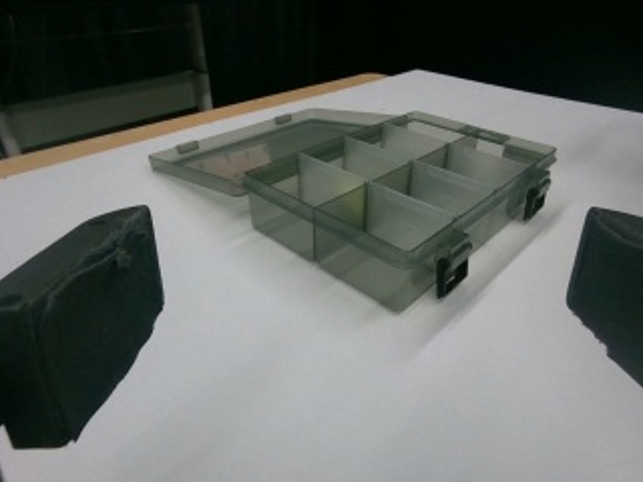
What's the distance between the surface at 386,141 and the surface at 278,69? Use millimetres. 2684 mm
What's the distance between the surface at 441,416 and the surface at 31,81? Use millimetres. 2152 mm
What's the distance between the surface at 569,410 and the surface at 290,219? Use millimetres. 174 mm
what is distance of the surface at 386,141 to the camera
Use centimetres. 37.0 cm
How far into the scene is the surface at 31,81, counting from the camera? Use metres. 1.793 m
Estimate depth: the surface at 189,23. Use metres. 1.801 m
